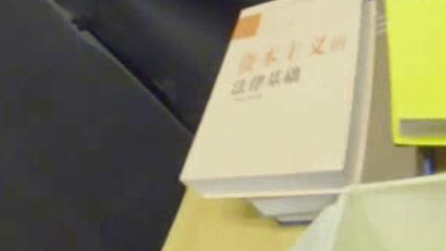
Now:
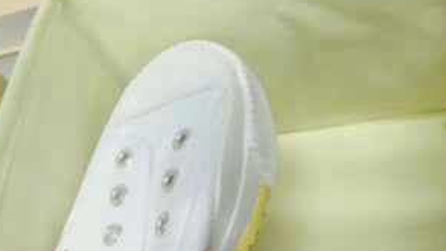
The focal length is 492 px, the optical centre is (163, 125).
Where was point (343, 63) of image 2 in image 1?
out of view
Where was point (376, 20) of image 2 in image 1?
out of view
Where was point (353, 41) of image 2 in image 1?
out of view
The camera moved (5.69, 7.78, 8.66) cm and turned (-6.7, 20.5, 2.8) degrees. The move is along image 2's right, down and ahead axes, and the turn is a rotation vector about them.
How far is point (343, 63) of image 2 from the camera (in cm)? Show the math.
In image 1: out of view, so can't triangulate
Depth by eye ≈ 22.8 cm
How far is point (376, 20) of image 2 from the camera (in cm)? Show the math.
In image 1: out of view, so can't triangulate
Depth by eye ≈ 19.9 cm
